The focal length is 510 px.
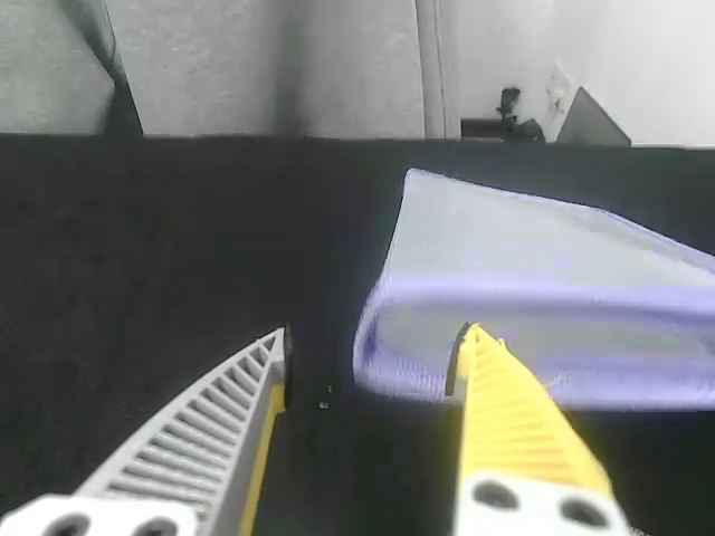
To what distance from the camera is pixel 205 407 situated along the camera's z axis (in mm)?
97

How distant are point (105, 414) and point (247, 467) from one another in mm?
167

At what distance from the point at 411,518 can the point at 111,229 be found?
22.9 centimetres

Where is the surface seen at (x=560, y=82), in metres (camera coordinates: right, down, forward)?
(0.642, -0.535, 1.518)

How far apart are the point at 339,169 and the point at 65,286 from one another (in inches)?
7.23

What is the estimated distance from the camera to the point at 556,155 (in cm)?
33.5

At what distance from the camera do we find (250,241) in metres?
0.30

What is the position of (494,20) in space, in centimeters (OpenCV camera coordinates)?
(44.7, -72.1, 152.5)

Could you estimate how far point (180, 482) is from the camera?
0.258ft

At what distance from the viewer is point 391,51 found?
1.641 ft

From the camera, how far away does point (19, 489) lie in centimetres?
20.4

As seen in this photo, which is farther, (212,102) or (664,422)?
(212,102)

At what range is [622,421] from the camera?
0.777 feet

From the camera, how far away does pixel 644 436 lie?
0.23 metres

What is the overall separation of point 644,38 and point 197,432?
1383 millimetres

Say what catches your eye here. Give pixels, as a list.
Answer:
- pouch (536,303)

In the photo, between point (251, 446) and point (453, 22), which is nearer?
point (251, 446)

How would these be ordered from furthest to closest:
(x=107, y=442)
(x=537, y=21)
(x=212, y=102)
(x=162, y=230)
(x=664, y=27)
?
(x=537, y=21) → (x=664, y=27) → (x=212, y=102) → (x=162, y=230) → (x=107, y=442)
